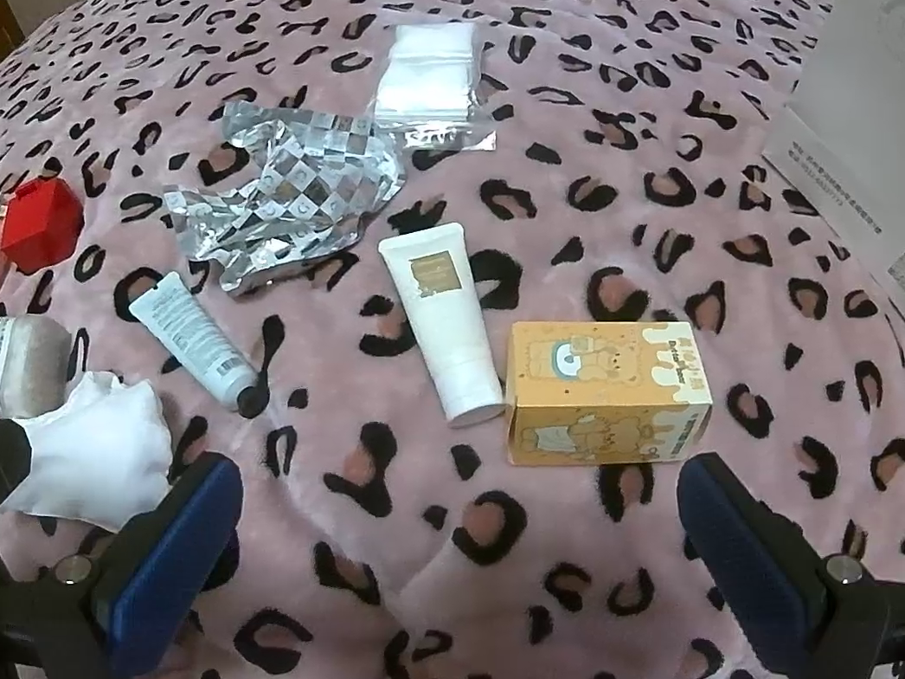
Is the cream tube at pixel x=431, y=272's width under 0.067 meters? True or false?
True.
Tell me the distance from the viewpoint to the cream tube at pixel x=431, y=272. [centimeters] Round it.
It's 26 centimeters away.
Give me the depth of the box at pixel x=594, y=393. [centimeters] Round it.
Depth: 20 centimeters.
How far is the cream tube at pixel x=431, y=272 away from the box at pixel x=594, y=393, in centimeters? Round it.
11 centimeters
